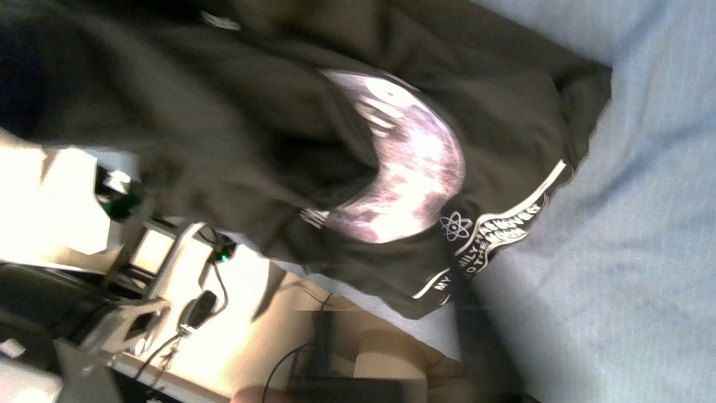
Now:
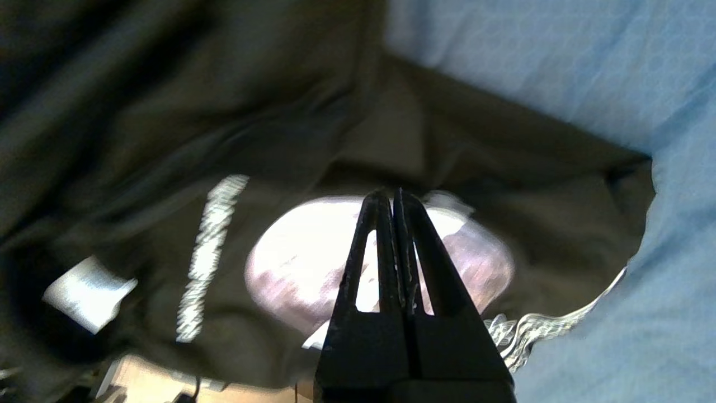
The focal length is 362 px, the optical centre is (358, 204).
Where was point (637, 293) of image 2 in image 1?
[607, 217]
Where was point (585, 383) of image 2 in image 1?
[560, 313]
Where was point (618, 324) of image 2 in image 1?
[589, 251]
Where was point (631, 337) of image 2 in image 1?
[604, 267]
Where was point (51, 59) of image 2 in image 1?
out of view
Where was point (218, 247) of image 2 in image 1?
hidden
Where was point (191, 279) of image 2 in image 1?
hidden
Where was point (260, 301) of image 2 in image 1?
hidden
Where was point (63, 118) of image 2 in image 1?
out of view
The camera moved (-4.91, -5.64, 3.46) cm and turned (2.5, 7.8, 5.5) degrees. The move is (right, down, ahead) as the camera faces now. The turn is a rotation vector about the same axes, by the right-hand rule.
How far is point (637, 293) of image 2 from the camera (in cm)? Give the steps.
Match in image 1: (607, 217)
Lens distortion: small
With the camera's turn undone = (607, 217) rotated by (-2.5, -7.8, -5.5) degrees = (541, 211)
Parallax in x = 541 - 637 = -96 px
Pixels from centre = 541 - 358 = 183 px
Depth = (focal length * move right - pixels from centre * move ahead) / parallax = (362 * (-4.91) - 183 * 3.46) / (-96) = (-1777.42 - 633.18) / (-96) = -2410.6 / (-96) = 25.1 cm
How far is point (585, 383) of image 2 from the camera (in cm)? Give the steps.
Match in image 1: (560, 313)
Lens distortion: small
With the camera's turn undone = (560, 313) rotated by (-2.5, -7.8, -5.5) degrees = (511, 306)
Parallax in y = 306 - 383 = -77 px
Pixels from centre = 306 - 204 = 102 px
Depth = (focal length * move down - pixels from centre * move ahead) / parallax = (362 * (-5.64) - 102 * 3.46) / (-77) = (-2041.68 - 352.92) / (-77) = -2394.6 / (-77) = 31.1 cm
